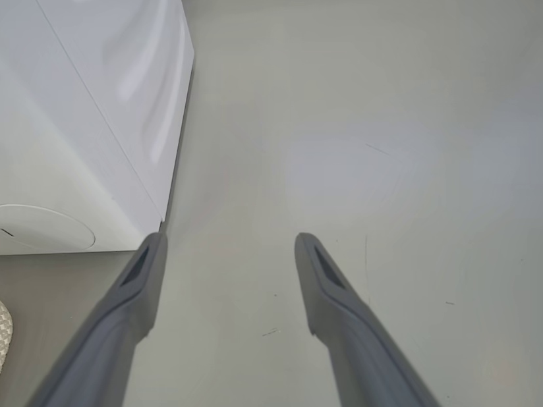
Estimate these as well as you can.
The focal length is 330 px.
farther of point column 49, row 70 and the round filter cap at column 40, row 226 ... the round filter cap at column 40, row 226
